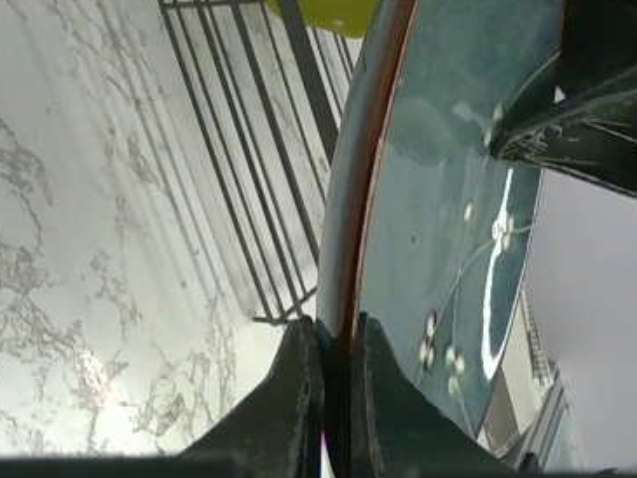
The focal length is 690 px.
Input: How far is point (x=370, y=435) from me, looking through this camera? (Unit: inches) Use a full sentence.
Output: Point (x=370, y=435) is at a depth of 3.2 in.
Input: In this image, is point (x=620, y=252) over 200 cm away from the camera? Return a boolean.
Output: false
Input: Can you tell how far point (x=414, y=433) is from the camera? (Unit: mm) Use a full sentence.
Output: The z-distance from the camera to point (x=414, y=433) is 82 mm.
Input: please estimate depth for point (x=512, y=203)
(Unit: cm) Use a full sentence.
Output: Along the camera's viewing axis, point (x=512, y=203) is 27.0 cm out.
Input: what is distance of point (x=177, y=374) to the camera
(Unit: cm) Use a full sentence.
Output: Point (x=177, y=374) has a depth from the camera of 37.5 cm.
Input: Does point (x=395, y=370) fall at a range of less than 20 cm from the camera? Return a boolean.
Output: true
